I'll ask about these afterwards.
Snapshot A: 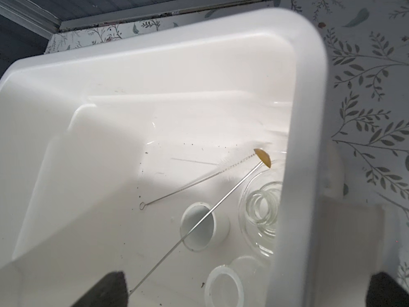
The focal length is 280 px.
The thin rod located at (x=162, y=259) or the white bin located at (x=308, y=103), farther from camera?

The thin rod

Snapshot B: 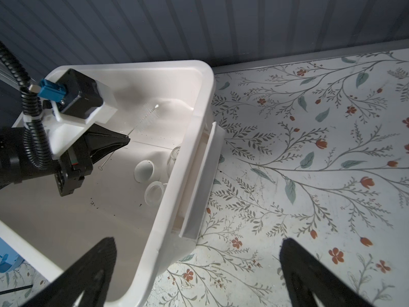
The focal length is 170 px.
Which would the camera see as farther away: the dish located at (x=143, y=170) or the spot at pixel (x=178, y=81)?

The dish located at (x=143, y=170)

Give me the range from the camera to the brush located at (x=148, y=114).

30.1 centimetres

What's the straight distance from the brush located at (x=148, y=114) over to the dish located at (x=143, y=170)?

10.0 centimetres

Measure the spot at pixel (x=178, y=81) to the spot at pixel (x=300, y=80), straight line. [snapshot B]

25.7 centimetres

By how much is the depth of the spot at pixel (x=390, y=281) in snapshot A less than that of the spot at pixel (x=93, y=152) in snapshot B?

16.0 centimetres

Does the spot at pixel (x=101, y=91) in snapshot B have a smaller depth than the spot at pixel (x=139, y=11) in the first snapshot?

Yes

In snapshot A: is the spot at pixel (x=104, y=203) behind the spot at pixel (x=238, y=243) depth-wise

Yes

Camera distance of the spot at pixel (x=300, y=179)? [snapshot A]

9.5 centimetres

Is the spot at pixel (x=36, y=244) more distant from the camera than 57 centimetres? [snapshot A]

No

